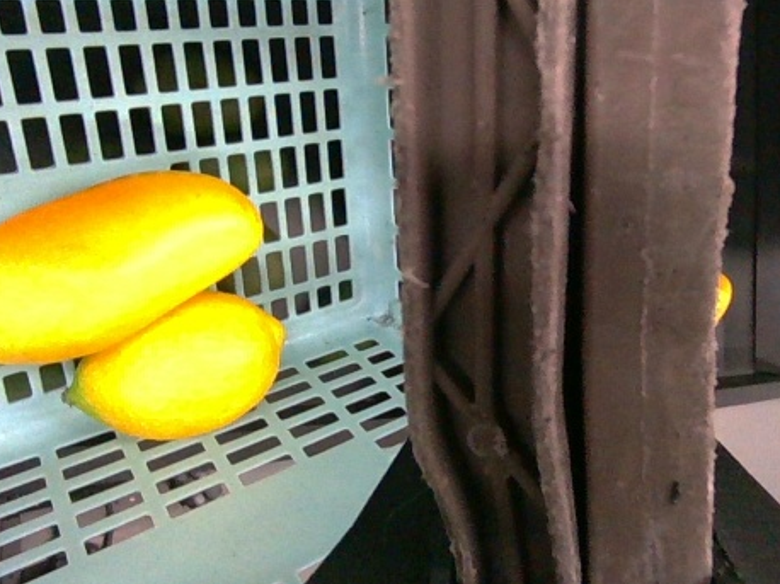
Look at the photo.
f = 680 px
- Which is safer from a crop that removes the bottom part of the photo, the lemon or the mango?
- the mango
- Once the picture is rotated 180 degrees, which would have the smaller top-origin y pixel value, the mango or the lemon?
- the lemon
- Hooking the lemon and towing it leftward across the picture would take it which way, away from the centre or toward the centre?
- away from the centre
